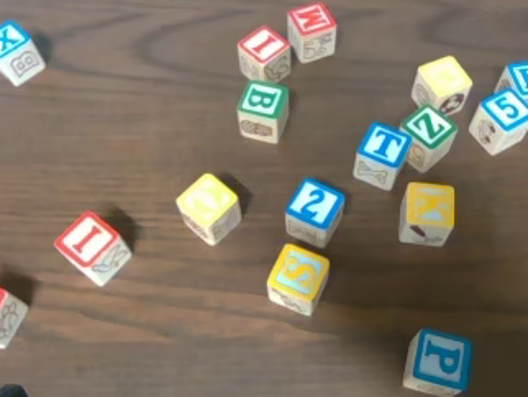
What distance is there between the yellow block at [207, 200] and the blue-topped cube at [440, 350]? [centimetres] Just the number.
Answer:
17
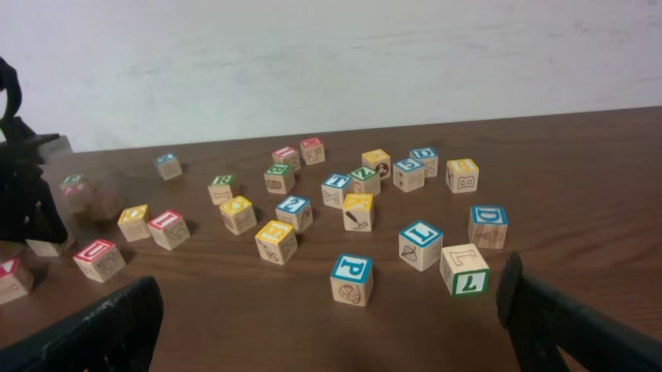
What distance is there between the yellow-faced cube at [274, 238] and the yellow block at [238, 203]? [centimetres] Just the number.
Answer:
9
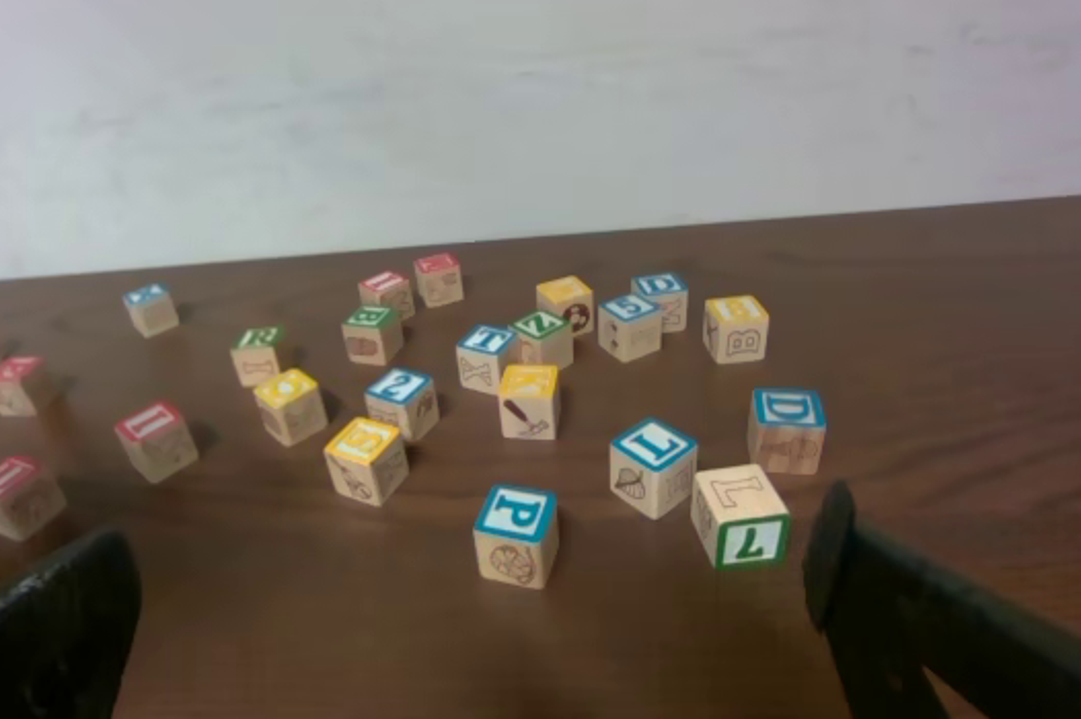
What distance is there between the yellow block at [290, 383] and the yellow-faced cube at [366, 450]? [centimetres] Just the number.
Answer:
9
